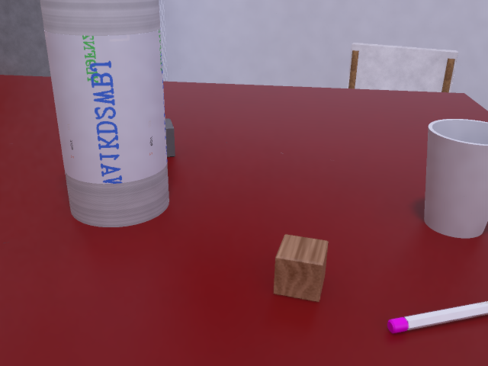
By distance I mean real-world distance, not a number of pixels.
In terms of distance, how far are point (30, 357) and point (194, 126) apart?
16.94 inches

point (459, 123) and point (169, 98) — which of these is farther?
point (169, 98)

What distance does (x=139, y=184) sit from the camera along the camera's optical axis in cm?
40.0

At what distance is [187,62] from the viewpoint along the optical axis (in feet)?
11.844

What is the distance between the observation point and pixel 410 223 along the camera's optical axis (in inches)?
16.63

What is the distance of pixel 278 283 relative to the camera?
32.2 centimetres

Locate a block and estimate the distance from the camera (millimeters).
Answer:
(300, 268), 312 millimeters

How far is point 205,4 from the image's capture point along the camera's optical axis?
11.078 ft

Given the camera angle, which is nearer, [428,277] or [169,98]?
[428,277]

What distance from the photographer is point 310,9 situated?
3.086m

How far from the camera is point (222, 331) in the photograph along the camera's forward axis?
0.294 metres

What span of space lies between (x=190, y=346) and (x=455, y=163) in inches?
9.47

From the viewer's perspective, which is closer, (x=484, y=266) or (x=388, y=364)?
(x=388, y=364)

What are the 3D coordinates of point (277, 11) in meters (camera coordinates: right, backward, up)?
(0.218, -3.183, 1.124)

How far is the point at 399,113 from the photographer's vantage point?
0.737m

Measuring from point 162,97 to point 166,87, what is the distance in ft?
1.583

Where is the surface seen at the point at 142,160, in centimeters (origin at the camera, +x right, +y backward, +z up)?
(-8.2, -39.4, 1.8)

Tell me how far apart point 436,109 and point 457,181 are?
16.81 inches
